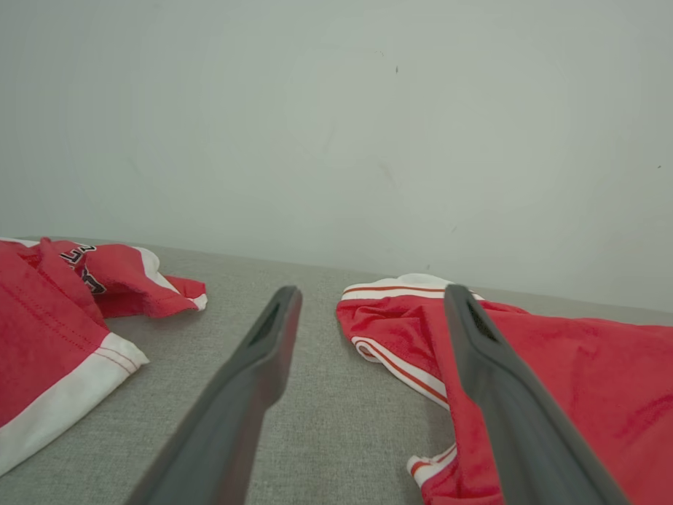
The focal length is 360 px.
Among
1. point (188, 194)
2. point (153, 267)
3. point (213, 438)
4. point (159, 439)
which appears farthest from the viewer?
point (188, 194)

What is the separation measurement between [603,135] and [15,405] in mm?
840

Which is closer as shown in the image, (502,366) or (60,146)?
(502,366)

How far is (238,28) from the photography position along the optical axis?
54.6 cm

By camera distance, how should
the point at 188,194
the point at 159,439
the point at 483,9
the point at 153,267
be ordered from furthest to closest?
the point at 188,194 > the point at 483,9 > the point at 153,267 > the point at 159,439

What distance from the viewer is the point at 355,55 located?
1.853 ft

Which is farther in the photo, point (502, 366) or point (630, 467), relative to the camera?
point (630, 467)

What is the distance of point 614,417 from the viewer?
235mm

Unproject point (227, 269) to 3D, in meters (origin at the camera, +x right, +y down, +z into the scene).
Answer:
(-0.115, 0.018, 0.390)

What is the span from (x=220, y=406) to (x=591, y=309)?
1.804 feet

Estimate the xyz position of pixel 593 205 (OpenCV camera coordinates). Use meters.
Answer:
(0.517, -0.096, 0.673)

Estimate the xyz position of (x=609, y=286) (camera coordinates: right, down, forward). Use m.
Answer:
(0.624, 0.077, 0.755)

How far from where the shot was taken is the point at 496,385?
68mm

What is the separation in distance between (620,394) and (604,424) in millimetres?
34

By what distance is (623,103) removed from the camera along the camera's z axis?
59.8 centimetres

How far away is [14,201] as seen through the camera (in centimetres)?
64.2

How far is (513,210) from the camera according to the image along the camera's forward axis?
2.210ft

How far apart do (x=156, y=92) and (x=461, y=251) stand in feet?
1.97

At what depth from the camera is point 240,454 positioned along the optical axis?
0.07 m

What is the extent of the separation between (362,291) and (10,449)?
0.814 feet

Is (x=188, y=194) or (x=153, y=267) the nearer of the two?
(x=153, y=267)

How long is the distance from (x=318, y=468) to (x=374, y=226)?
522 mm

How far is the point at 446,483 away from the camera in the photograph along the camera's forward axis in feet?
0.56
